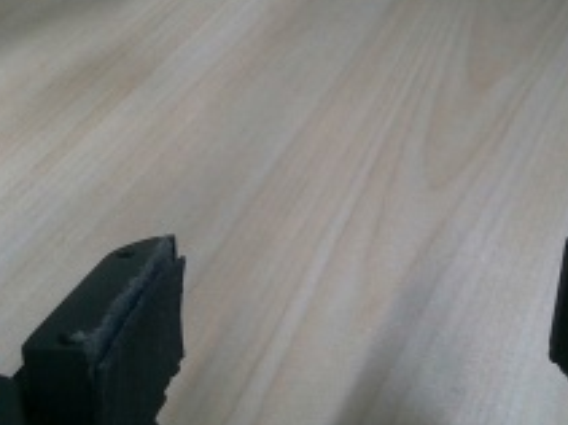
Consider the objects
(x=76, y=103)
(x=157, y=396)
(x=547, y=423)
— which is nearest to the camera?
(x=157, y=396)

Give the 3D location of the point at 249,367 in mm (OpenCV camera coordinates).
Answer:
(-7, 32, 120)

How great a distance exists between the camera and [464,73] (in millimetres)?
177

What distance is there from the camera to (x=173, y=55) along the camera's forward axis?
0.527ft

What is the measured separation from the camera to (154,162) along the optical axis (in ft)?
0.47

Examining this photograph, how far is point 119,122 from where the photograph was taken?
0.481 feet

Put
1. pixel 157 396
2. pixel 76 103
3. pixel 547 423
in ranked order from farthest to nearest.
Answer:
pixel 76 103 > pixel 547 423 > pixel 157 396

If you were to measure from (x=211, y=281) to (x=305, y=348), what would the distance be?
2.5 cm

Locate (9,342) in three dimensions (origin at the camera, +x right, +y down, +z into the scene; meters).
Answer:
(-0.053, 0.026, 0.115)

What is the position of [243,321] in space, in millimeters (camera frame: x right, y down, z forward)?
(-8, 23, 125)

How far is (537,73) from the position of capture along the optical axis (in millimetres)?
182

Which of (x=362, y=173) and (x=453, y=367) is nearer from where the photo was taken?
(x=453, y=367)

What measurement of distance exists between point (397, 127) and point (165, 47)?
0.07 metres

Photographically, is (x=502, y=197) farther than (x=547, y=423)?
Yes

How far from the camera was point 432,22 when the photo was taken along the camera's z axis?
0.19 meters

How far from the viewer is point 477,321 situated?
134mm

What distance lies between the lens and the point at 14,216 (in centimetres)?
12.9

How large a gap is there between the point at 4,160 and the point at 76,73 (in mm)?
30

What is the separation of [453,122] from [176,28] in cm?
8.2

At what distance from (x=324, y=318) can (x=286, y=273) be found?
0.01 meters

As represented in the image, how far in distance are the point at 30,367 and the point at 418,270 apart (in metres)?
0.10

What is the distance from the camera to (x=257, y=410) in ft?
0.38

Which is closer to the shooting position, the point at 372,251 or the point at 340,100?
the point at 372,251
